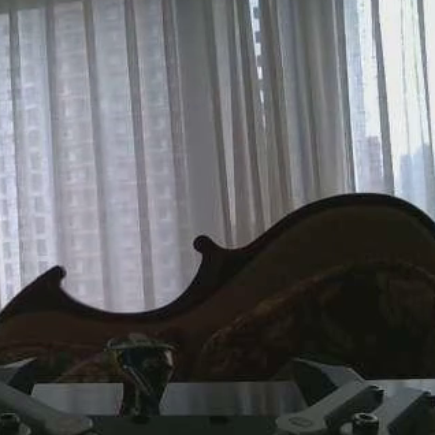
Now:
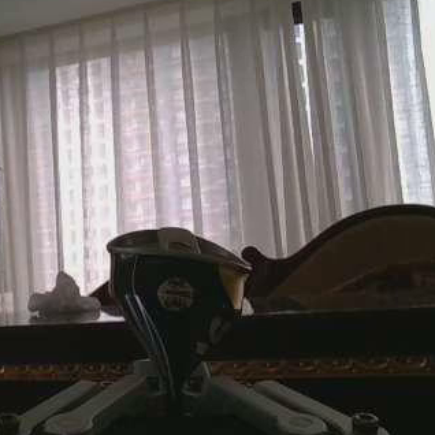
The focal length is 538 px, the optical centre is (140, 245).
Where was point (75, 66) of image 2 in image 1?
[5, 18]
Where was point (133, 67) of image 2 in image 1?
[70, 22]
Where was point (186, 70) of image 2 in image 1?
[129, 28]
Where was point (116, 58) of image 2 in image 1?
[51, 10]
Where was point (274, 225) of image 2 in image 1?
[223, 204]
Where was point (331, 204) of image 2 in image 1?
[283, 184]
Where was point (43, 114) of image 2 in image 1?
out of view
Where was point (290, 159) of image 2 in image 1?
[241, 132]
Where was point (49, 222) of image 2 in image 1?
out of view
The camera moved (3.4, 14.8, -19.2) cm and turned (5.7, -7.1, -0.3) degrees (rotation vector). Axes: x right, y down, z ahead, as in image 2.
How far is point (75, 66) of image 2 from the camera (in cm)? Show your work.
Same point in image 1: (5, 18)
Lens distortion: small
Without the rotation = (5, 18) rotated by (-5.7, 7.1, 0.3) degrees = (79, 82)
Disparity in y = 82 - 66 = 16 px
Pixels from centre = 82 - 245 = -163 px
Depth = (focal length * move down - pixels from centre * move ahead) / disparity = (538 * 14.8 - (-163) * (-19.2)) / 16 = (7962.4 - 3129.6) / 16 = 4832.8 / 16 = 302.1 cm
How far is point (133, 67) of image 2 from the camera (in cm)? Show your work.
Same point in image 1: (70, 22)
Lens distortion: small
Without the rotation = (70, 22) rotated by (-5.7, 7.1, 0.3) degrees = (139, 84)
Disparity in y = 84 - 67 = 17 px
Pixels from centre = 84 - 245 = -161 px
Depth = (focal length * move down - pixels from centre * move ahead) / disparity = (538 * 14.8 - (-161) * (-19.2)) / 17 = (7962.4 - 3091.2) / 17 = 4871.2 / 17 = 286.5 cm
